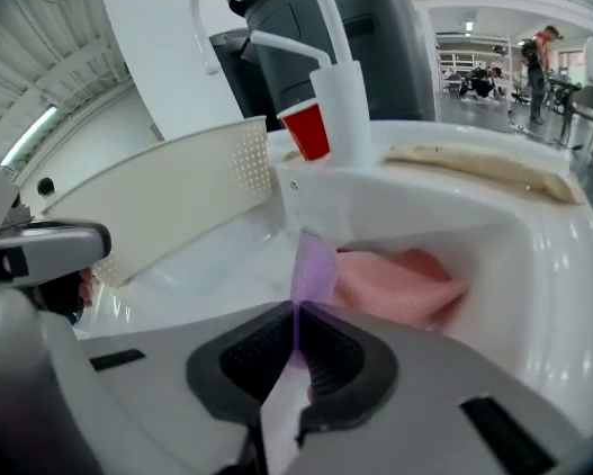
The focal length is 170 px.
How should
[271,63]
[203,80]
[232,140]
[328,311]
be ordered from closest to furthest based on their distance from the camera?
[328,311] → [232,140] → [203,80] → [271,63]

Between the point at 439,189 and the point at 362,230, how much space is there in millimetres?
111

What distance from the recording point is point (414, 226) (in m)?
0.159

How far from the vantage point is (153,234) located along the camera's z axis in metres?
0.193

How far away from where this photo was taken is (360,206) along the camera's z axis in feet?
0.656

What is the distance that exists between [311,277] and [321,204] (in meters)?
0.153

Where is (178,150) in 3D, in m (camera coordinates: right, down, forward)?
(-0.145, -0.103, 0.167)

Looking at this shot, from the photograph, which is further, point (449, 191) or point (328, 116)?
point (328, 116)

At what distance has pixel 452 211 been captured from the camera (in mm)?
118

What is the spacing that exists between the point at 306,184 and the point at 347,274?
14.3 cm

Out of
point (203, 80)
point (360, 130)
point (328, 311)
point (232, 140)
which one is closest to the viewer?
point (328, 311)

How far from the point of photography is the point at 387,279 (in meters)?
0.173

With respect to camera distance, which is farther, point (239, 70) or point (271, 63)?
point (239, 70)

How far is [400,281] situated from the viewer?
6.53 inches

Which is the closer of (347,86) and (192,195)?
(347,86)

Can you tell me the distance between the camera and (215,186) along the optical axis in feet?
0.736

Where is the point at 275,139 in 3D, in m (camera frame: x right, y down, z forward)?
(-0.051, -0.229, 0.356)

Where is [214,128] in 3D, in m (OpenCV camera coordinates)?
(-0.108, -0.139, 0.183)

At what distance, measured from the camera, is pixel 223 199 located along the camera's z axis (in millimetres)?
242

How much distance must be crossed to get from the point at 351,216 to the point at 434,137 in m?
0.143

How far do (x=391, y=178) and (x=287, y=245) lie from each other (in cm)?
23.4

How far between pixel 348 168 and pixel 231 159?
16.4 centimetres

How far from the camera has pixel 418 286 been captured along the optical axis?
6.06 inches
